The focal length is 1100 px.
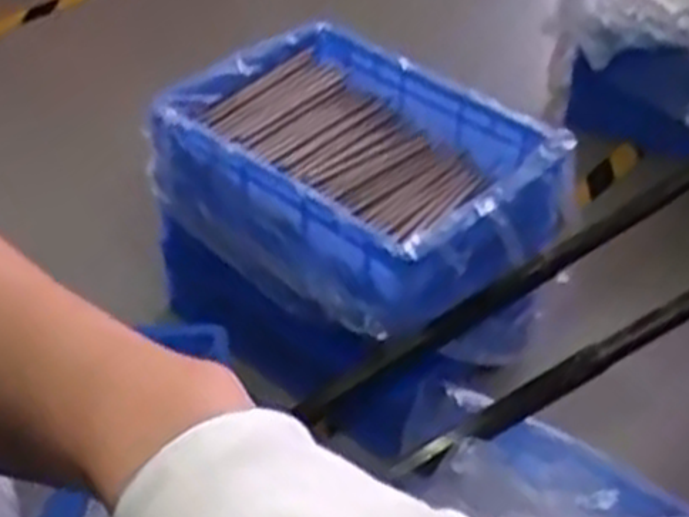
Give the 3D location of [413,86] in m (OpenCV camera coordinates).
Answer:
(0.081, -0.202, 1.297)

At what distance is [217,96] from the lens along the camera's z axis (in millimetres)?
1252

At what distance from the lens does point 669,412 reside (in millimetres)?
1493

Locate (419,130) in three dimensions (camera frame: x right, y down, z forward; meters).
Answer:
(0.088, -0.151, 1.305)

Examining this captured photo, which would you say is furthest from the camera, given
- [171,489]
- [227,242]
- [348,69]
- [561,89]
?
[561,89]

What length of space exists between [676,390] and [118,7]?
1.143 m

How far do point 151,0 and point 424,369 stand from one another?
1081 millimetres

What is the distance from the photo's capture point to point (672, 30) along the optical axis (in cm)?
150.1

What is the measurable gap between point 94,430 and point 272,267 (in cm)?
88.4

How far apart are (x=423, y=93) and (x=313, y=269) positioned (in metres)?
0.280

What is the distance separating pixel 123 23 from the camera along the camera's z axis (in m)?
1.948

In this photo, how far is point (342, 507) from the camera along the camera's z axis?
284 millimetres

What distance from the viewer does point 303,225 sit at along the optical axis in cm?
116.3

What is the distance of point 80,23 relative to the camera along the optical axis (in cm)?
192.5

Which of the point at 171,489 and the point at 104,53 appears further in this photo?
the point at 104,53

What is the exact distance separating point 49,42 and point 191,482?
5.889ft

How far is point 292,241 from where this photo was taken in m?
1.170

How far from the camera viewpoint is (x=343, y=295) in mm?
1147

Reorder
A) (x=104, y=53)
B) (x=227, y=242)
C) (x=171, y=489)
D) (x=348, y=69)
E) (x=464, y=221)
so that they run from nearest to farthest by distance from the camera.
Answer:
(x=171, y=489), (x=464, y=221), (x=227, y=242), (x=348, y=69), (x=104, y=53)

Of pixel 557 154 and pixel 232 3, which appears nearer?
pixel 557 154

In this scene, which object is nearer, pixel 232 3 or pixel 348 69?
pixel 348 69

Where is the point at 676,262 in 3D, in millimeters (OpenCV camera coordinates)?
(469, 6, 1540)

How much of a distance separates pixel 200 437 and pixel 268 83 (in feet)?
3.507
